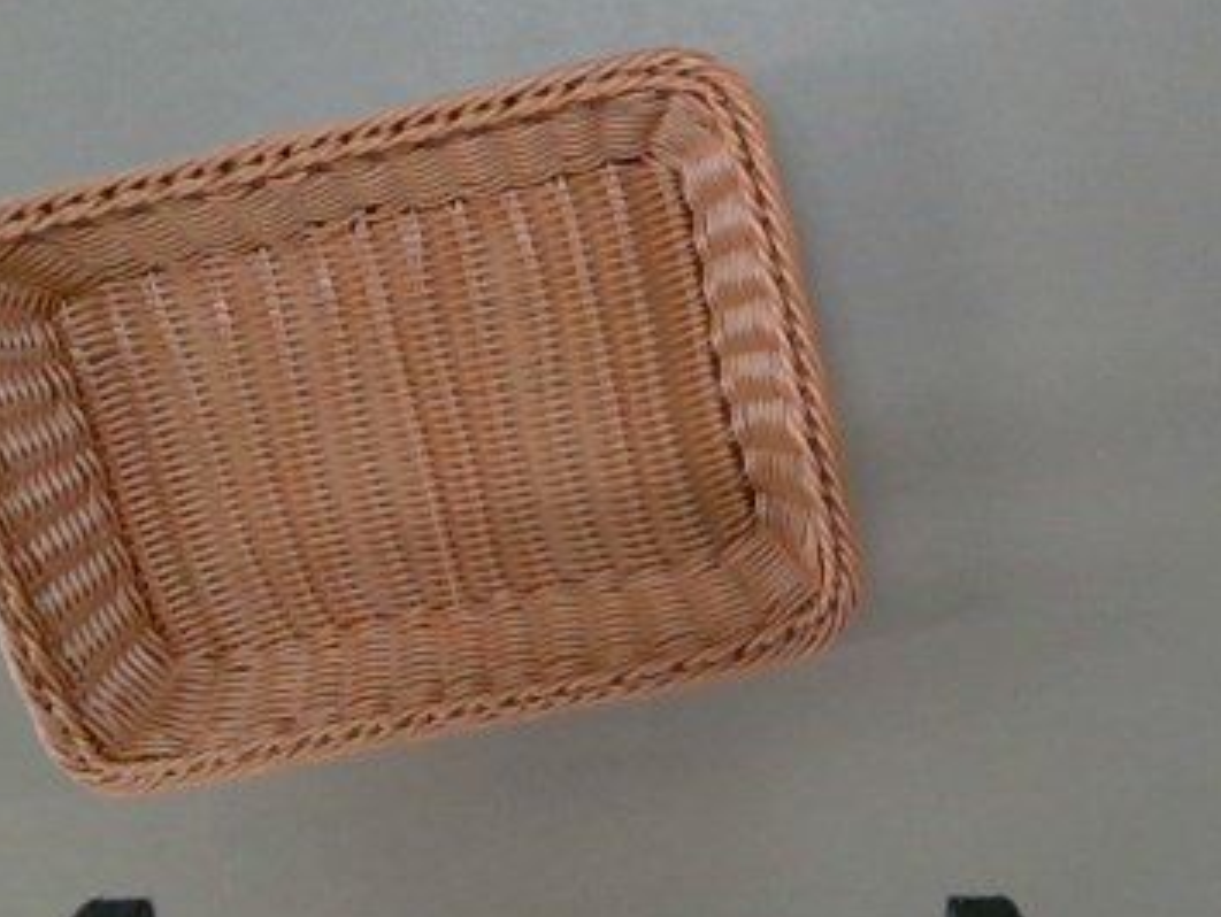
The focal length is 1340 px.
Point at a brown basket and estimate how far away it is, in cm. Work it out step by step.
Pixel: (791, 374)
Endpoints: (313, 133), (450, 728)
Apparent size = sqrt((450 - 313)^2 + (728 - 133)^2) = 611 px
Actual size: about 24.2 cm
Depth = focal length * actual size / apparent size = 1340 * 24.2 / 611 = 53.1 cm
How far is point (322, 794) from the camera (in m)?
0.613
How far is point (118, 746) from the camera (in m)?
0.556
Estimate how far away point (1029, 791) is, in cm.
60.8
